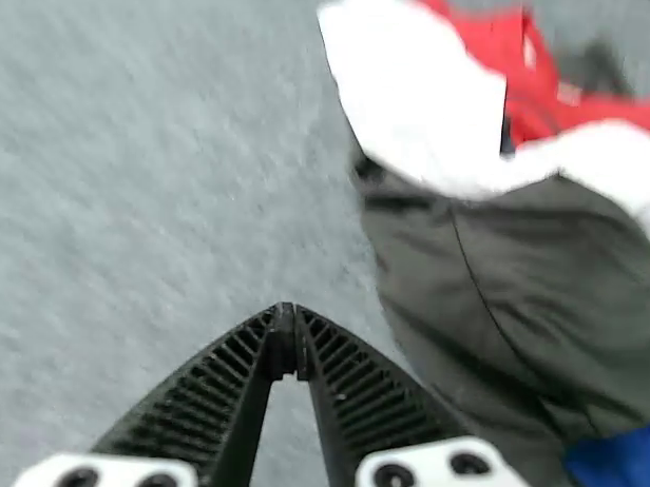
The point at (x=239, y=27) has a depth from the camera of 344 millimetres.
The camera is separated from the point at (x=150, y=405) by 89 millimetres.
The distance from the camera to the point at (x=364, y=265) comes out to 284 millimetres.
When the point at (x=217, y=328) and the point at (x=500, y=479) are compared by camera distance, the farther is the point at (x=217, y=328).
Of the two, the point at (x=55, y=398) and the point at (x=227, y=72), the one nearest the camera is the point at (x=55, y=398).
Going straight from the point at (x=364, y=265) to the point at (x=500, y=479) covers 215 millimetres.
